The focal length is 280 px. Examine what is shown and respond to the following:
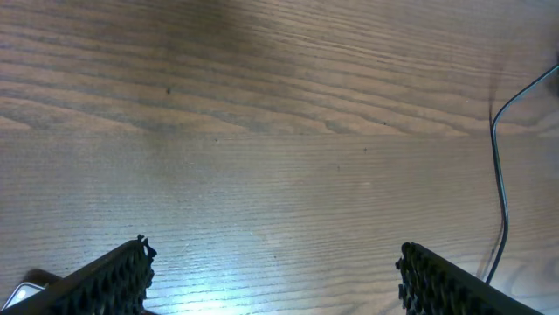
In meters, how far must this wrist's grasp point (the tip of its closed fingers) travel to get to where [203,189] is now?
0.17

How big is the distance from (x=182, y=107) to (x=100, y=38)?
7.8 cm

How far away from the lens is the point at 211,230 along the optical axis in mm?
248

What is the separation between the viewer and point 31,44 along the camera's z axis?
8.00 inches

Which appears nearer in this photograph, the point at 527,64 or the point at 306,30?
the point at 306,30

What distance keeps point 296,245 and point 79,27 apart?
0.846 feet

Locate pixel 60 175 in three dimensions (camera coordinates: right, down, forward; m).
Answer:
(-0.164, 0.013, 0.209)

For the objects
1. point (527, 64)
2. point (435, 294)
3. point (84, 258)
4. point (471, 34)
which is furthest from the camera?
point (527, 64)

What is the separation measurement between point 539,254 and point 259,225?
17.20 inches

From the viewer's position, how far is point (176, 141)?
23.8cm

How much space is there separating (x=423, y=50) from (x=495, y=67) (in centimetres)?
13.5

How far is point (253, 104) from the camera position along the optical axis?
26.3 centimetres

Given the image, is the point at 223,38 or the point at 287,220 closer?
the point at 223,38

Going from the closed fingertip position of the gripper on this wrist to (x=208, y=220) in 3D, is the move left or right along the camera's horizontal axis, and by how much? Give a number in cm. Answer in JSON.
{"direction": "left", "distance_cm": 6.3}

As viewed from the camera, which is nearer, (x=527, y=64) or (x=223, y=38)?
(x=223, y=38)

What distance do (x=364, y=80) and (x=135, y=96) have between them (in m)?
0.23

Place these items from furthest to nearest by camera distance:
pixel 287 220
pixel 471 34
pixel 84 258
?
pixel 471 34 → pixel 287 220 → pixel 84 258

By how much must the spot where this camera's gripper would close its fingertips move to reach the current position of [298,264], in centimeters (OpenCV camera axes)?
(1.7, 7.1, 18.2)

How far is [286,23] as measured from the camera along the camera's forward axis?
27.5 centimetres

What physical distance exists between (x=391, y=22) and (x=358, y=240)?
0.25 metres

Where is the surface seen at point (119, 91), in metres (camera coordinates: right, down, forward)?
(-0.129, -0.053, 0.223)

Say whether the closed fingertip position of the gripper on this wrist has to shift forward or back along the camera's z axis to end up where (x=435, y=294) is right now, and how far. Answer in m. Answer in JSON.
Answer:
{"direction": "back", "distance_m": 0.019}

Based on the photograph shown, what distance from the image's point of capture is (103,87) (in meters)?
0.22

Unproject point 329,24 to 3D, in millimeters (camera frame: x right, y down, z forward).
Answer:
(50, -137, 292)

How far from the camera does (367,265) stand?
30.7cm

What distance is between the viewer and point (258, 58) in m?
0.26

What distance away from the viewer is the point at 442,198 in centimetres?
34.8
